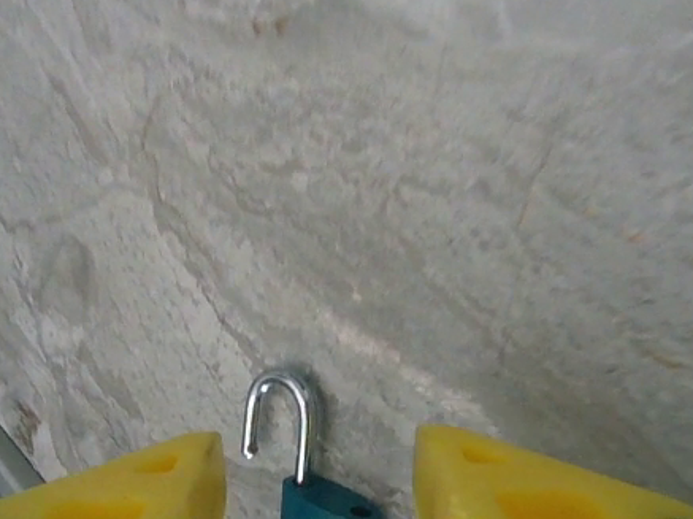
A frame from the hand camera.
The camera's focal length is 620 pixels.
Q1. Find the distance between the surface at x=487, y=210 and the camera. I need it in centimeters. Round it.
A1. Approx. 12 centimeters

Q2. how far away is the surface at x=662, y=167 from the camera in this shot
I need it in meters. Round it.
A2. Approx. 0.10 meters

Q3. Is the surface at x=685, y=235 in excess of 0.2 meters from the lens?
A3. No

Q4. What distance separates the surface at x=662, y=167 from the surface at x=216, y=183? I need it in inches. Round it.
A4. Approx. 4 inches

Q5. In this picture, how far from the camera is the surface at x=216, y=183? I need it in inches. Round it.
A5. Approx. 6 inches

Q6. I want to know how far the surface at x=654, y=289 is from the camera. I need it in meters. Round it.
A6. Approx. 0.10 meters

